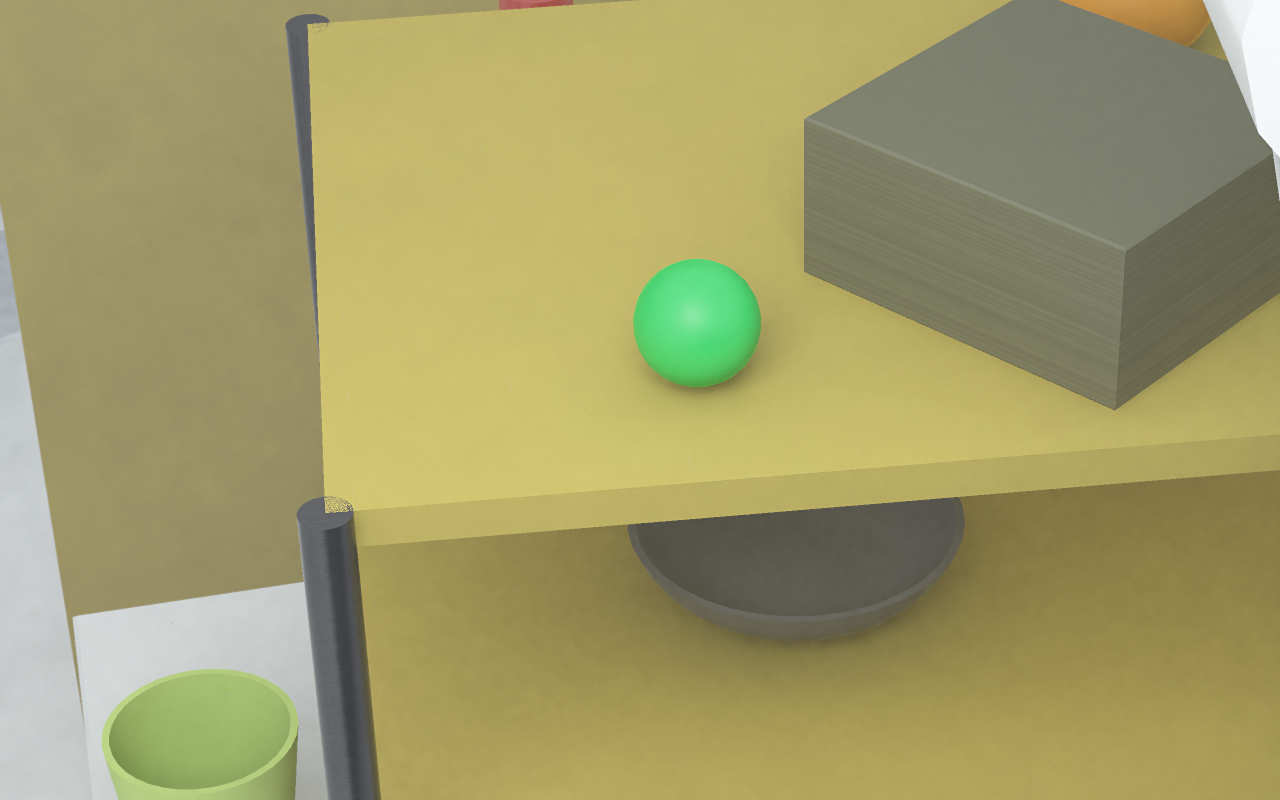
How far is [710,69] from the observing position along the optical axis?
1183mm

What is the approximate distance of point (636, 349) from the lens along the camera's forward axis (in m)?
1.03

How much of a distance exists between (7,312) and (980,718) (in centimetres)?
189.4

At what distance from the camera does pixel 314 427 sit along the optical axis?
174.0cm

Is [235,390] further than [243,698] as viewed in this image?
Yes

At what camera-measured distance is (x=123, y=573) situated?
1.77 metres

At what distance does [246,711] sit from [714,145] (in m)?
0.32

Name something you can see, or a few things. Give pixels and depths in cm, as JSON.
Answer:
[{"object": "ball", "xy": [697, 323], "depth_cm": 98.2}]

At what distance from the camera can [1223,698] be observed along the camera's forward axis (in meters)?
1.12

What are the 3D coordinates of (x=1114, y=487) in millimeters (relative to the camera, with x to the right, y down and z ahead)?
(181, 33, 1232)

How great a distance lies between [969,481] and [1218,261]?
10.9 cm

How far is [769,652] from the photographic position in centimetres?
115.4

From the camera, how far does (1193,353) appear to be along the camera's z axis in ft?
3.33

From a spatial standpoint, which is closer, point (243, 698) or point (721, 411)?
point (721, 411)

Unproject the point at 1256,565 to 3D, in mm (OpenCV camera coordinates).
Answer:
(227, 61, 1188)

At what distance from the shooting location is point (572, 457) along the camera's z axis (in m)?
0.98

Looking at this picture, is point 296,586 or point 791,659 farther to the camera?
point 296,586
